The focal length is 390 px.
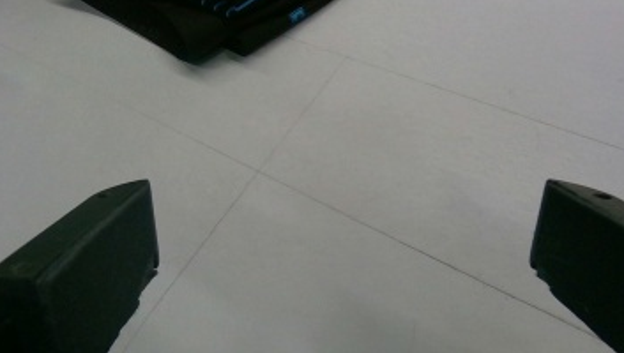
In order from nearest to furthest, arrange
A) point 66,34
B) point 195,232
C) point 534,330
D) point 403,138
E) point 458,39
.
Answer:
1. point 534,330
2. point 195,232
3. point 403,138
4. point 458,39
5. point 66,34

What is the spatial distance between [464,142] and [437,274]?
2.84 inches

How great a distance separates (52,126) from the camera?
0.719 ft

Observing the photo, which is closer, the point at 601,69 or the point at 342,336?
the point at 342,336

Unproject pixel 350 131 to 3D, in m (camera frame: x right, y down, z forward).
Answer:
(0.020, -0.024, 0.203)

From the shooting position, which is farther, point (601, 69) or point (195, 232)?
point (601, 69)

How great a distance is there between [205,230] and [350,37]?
0.149 meters

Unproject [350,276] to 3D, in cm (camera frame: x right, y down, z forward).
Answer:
(1.6, 4.2, 16.3)

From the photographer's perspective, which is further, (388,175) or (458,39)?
(458,39)

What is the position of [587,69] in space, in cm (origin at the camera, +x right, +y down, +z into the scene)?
(15.6, -6.0, 21.6)

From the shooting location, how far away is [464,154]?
0.191 metres

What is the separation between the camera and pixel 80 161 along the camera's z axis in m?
0.204

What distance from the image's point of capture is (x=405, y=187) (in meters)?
0.183

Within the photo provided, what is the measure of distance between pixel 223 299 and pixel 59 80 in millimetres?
185

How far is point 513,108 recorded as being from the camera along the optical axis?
0.205 meters

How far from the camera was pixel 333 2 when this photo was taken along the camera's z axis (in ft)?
0.860

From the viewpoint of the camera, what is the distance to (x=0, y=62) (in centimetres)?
25.2

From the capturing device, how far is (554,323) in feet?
0.488

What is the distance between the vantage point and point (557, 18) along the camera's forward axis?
240 millimetres

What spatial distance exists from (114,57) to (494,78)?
0.235m

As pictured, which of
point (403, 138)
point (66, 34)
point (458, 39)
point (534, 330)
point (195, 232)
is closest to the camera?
point (534, 330)

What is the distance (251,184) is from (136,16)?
150 mm

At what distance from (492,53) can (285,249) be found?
0.169 meters
